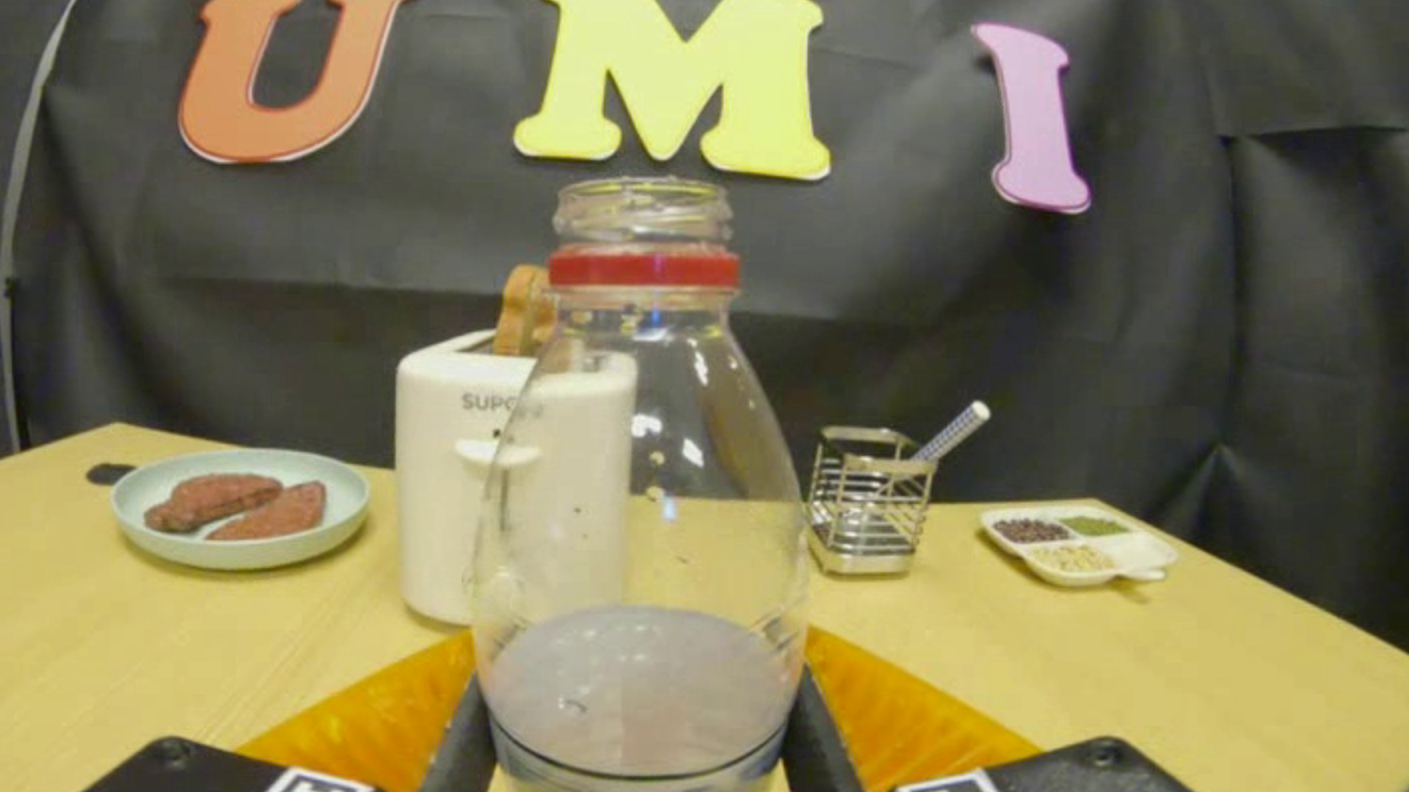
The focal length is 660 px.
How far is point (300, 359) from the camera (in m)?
0.656
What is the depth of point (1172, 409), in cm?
71.4
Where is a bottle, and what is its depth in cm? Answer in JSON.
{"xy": [644, 521], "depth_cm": 9.6}
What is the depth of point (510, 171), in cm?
64.8
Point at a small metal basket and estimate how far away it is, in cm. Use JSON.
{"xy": [866, 481], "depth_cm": 44.4}
